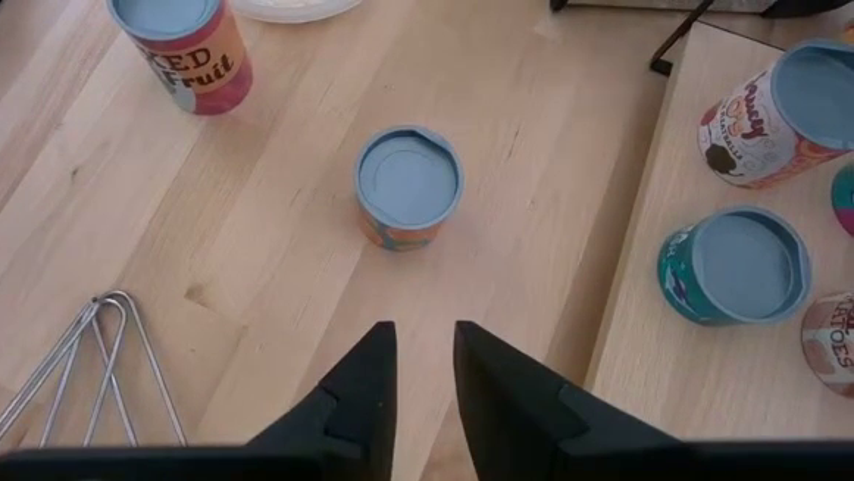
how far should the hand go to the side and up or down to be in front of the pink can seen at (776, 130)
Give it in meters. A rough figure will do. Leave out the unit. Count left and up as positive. [-0.20, +0.03]
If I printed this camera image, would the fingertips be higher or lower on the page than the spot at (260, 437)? higher
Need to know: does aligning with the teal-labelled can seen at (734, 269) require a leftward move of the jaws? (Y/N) N
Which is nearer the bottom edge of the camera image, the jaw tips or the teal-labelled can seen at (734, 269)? the jaw tips
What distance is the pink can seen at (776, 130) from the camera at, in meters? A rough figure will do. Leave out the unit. 0.25
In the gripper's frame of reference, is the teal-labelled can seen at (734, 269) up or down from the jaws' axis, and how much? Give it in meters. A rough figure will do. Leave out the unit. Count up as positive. -0.04
